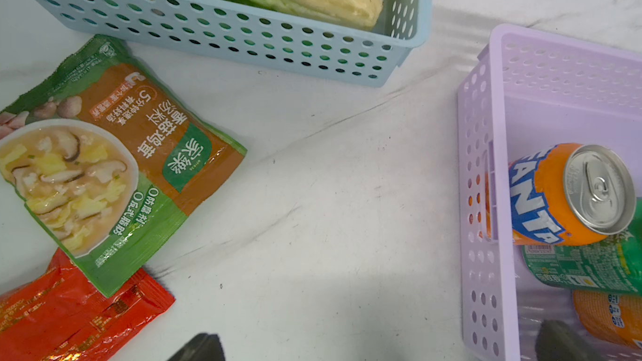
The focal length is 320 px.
TCP lateral offset to the green soup packet near (105,160) ... 17.9 centimetres to the left.
forward distance from the jaw tips along the approach axis to the green soup packet near (105,160) ... 13.6 centimetres.
